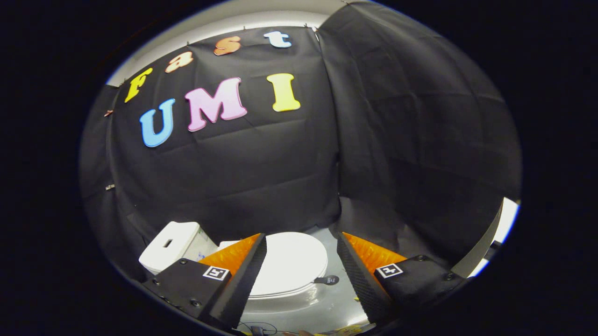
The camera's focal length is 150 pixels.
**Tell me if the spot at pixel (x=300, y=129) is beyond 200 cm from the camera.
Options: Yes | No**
No

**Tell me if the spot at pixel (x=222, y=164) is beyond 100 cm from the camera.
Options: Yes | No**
No

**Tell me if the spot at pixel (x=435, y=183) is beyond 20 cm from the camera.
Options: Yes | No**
Yes

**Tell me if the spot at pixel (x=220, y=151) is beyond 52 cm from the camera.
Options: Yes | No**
Yes

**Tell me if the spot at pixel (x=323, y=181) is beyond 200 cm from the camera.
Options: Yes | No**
No

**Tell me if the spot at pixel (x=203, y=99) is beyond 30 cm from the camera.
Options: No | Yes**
Yes

